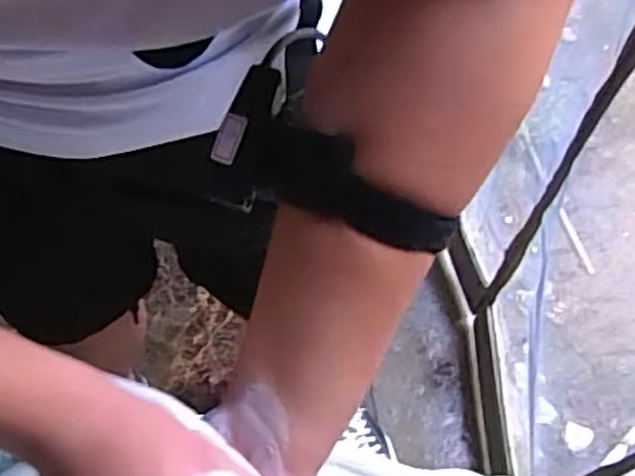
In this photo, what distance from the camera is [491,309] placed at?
1.435 meters

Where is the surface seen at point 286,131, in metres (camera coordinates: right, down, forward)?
(-0.016, -0.049, 0.383)

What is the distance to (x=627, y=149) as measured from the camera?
2.057 metres

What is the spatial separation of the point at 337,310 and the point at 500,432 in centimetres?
106.4

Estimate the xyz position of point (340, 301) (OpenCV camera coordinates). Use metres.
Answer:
(0.011, 0.032, 0.362)

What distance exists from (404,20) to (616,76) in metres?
0.603

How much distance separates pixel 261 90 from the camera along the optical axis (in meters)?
0.394

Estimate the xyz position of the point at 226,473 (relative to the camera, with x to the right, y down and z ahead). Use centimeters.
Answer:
(-4.4, 11.4, 35.1)

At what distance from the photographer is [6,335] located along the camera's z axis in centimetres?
35.0

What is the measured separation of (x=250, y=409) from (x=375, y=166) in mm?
138

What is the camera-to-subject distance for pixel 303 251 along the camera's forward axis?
0.376m

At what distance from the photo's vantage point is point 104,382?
36.2 cm

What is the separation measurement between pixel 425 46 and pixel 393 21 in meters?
0.022

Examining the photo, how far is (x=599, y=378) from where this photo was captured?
1679mm

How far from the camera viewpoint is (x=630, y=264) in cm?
190.5

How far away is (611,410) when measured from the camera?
1608 millimetres
